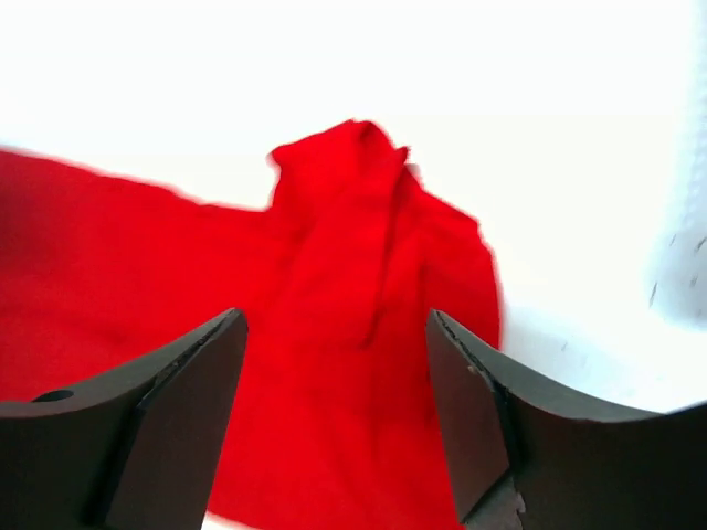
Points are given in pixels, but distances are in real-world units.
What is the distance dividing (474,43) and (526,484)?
30.3 centimetres

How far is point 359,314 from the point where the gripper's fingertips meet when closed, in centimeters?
17.2

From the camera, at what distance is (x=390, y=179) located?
0.942 ft

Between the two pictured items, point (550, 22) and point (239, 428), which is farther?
point (239, 428)

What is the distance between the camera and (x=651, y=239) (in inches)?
10.99

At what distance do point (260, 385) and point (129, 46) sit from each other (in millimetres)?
309

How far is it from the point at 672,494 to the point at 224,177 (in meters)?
0.356

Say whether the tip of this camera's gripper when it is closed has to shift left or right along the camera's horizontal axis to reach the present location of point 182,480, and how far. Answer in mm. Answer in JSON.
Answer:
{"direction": "left", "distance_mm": 32}

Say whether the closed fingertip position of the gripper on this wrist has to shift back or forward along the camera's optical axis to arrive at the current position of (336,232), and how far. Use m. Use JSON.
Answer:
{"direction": "forward", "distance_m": 0.158}

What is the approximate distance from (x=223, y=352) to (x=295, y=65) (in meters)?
0.274

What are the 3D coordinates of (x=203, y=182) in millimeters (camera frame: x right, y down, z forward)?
(-125, -74, 360)

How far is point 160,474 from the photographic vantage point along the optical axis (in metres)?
0.086

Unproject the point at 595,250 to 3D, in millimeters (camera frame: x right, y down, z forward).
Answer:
(162, -14, 288)

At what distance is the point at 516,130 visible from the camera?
294 mm

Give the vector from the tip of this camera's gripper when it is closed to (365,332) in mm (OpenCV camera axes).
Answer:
(15, 29, 174)

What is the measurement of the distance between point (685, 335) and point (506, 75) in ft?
0.684

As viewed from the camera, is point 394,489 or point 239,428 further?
point 239,428

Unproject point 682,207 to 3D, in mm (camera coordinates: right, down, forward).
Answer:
(209, -41, 273)

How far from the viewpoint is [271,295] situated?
347 millimetres

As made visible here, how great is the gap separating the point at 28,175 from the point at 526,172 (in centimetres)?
44.3

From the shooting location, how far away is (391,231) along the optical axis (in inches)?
11.92

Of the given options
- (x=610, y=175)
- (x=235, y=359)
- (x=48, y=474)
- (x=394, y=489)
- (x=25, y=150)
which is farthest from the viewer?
(x=25, y=150)

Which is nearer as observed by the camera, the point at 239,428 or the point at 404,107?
the point at 404,107

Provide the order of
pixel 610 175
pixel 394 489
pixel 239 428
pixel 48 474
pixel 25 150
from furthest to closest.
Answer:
pixel 25 150, pixel 239 428, pixel 394 489, pixel 610 175, pixel 48 474

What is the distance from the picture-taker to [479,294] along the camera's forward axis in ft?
0.995

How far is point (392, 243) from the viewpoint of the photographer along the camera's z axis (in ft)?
1.003

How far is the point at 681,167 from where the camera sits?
271 mm
